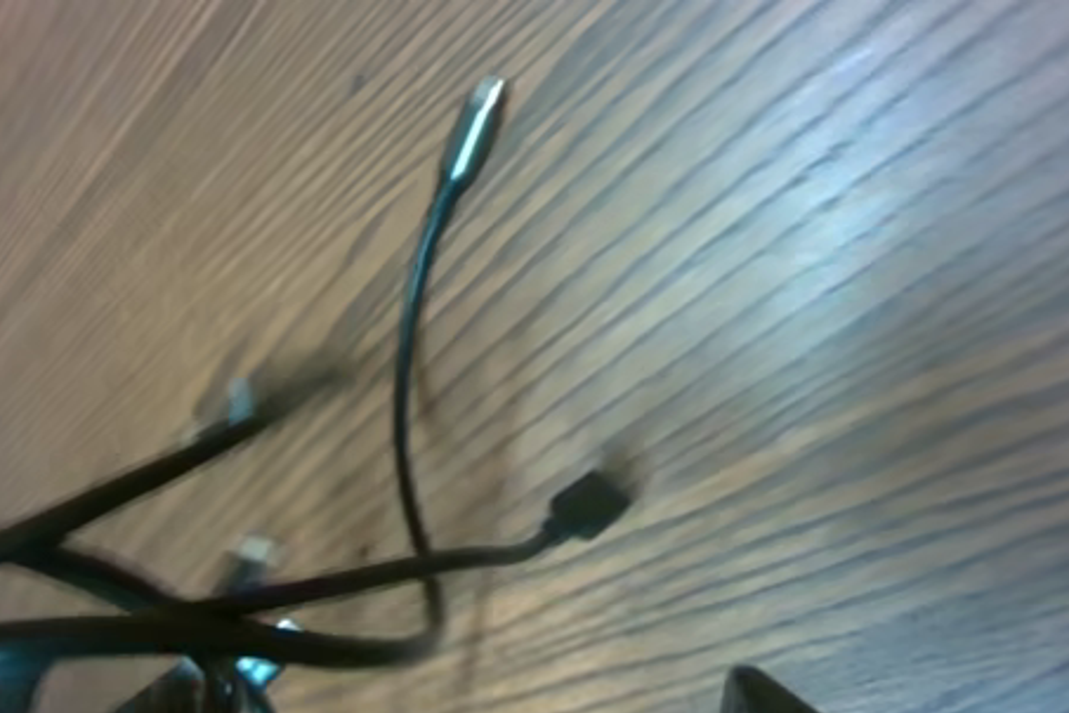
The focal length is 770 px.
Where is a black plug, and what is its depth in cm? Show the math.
Position in the image: (591, 504)
Edges: (563, 489), (605, 531)
Apparent span = √((605 - 563)² + (531 - 489)²) = 59 px
True span ≈ 1.7 cm
Depth = focal length × true span / apparent span = 770 × 1.7 / 59 = 22.2 cm
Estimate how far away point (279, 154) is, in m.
0.26
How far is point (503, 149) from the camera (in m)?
0.22
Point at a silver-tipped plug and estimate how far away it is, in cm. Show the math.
Position in the image: (470, 142)
Edges: (451, 188), (495, 77)
Apparent span = √((495 - 451)² + (188 - 77)²) = 119 px
True span ≈ 3.3 cm
Depth = focal length × true span / apparent span = 770 × 3.3 / 119 = 21.4 cm
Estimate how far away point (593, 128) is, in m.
0.21
